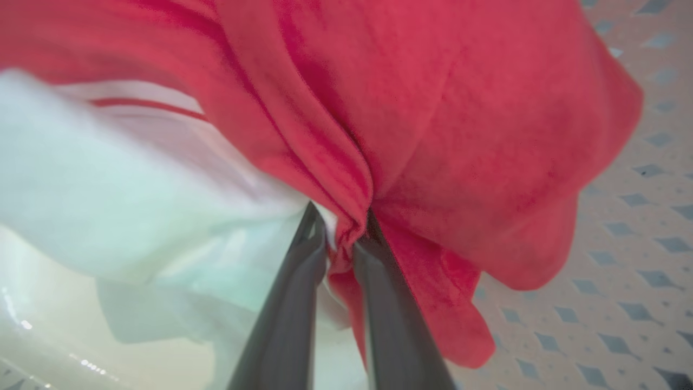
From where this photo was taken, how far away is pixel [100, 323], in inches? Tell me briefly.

From the viewpoint of this photo, pixel [100, 323] is 4.7 inches away.

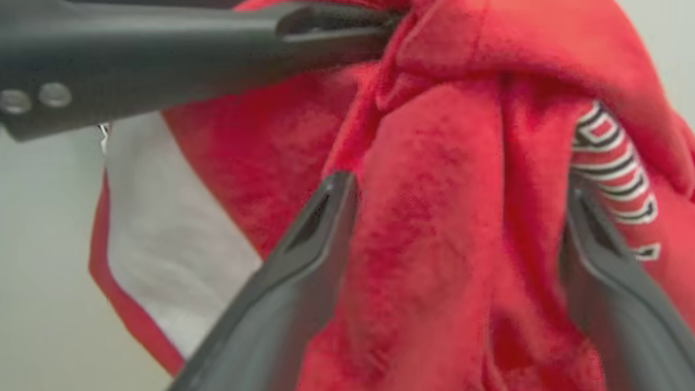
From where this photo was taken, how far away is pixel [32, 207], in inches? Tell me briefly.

From the viewpoint of this photo, pixel [32, 207] is 41.6 inches away.

